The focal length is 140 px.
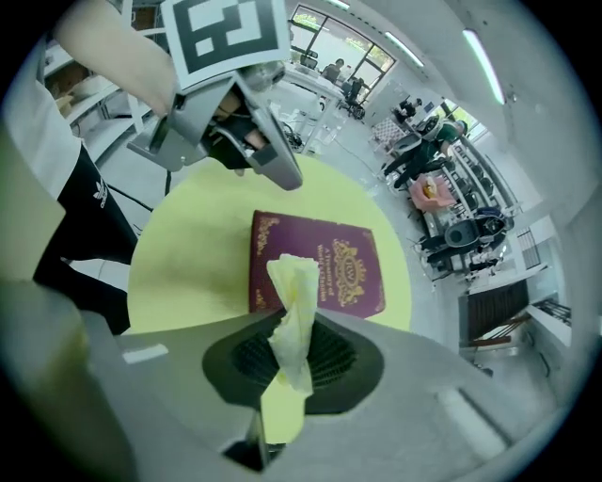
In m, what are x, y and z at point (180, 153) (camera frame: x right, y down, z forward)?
(-0.120, -0.085, 0.106)

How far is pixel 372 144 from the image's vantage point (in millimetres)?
2910

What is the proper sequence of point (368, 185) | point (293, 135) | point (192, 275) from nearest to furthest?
point (192, 275) < point (293, 135) < point (368, 185)

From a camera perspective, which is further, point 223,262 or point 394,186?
point 394,186

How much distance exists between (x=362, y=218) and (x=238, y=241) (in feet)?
0.931

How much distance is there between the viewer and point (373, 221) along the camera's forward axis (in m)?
0.347

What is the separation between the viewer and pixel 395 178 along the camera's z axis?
2611mm

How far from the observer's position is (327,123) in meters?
2.320

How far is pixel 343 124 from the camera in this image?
2699mm

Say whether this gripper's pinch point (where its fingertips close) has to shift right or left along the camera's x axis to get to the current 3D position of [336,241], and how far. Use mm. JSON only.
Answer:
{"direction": "right", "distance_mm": 65}

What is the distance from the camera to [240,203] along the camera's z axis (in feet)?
0.722

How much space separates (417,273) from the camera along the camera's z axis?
1704mm

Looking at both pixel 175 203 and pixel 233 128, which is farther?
pixel 175 203

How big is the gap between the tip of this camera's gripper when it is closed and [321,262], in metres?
0.091

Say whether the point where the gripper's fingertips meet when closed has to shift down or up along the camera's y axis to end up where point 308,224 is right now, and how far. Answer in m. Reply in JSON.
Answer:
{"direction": "up", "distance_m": 0.072}

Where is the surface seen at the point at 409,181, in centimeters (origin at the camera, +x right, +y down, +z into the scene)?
(243.6, -123.0, 250.8)

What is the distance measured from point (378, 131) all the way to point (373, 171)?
1.384 m

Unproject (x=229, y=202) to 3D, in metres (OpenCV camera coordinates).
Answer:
(-0.111, -0.056, 0.213)

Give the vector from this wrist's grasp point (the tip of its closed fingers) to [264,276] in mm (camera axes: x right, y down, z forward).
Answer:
(-31, -9, 49)

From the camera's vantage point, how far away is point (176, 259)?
5.98 inches

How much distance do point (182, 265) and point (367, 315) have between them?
272 millimetres

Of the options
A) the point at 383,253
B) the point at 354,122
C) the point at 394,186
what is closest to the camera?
the point at 383,253

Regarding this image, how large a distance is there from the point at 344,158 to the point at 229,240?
7.503 ft

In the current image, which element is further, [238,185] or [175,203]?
[238,185]

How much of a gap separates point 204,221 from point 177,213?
0.046 metres

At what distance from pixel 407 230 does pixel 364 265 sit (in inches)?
96.30

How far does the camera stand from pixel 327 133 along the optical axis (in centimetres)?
211.2
